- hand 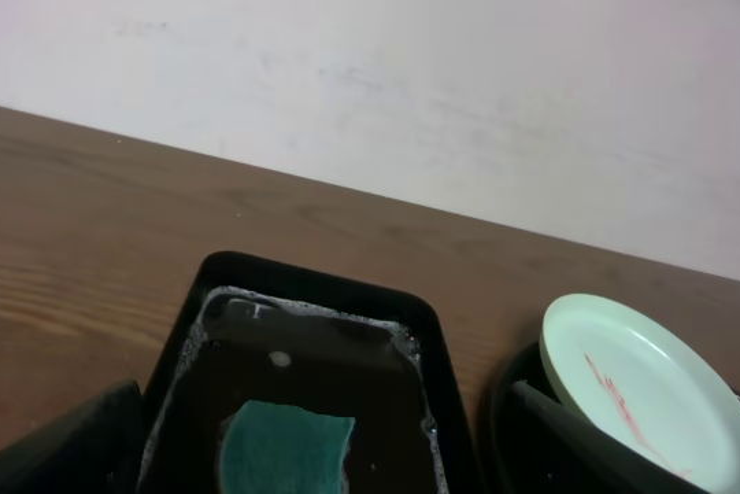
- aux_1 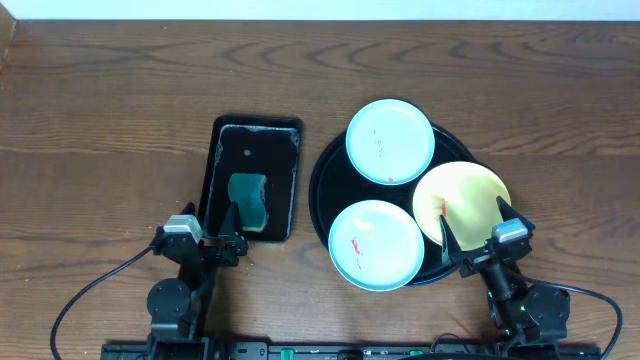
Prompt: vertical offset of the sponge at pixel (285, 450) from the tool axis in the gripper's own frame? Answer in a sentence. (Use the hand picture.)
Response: I'd say 144mm down.

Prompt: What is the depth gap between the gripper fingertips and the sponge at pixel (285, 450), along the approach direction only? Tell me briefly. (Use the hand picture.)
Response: About 107mm along the axis.

